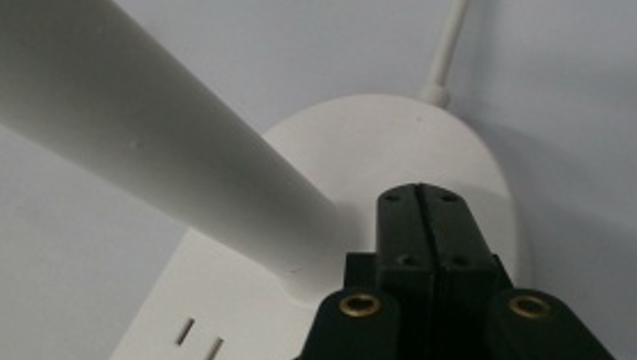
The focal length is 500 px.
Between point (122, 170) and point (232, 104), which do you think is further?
point (232, 104)

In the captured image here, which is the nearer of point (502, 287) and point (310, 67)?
point (502, 287)

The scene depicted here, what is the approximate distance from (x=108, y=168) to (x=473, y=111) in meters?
0.126

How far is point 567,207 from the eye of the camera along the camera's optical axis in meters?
0.139

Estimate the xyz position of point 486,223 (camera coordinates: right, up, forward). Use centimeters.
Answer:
(4.1, -1.1, 11.7)

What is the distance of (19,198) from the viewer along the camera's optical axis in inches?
10.62

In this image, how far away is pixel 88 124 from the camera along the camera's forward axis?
2.72 inches

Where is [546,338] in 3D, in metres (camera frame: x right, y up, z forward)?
(0.029, -0.020, 0.060)

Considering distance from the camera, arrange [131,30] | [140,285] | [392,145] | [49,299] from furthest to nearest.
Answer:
[49,299], [140,285], [392,145], [131,30]

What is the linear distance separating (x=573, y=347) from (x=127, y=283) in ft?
0.598

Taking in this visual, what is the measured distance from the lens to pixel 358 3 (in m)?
0.216

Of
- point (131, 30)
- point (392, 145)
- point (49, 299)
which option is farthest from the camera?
point (49, 299)

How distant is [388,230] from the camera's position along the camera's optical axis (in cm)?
8.5

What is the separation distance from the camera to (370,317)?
0.216 ft

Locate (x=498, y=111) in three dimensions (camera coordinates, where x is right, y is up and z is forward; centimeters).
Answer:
(6.1, 2.3, 16.3)

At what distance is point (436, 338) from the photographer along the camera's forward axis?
2.91 inches

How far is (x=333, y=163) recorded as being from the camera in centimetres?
14.4

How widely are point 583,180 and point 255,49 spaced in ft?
0.507

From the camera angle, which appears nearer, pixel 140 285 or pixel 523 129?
pixel 523 129

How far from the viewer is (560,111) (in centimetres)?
15.3

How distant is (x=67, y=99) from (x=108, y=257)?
166mm

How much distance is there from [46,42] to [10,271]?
223 mm

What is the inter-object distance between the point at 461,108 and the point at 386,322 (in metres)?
0.122
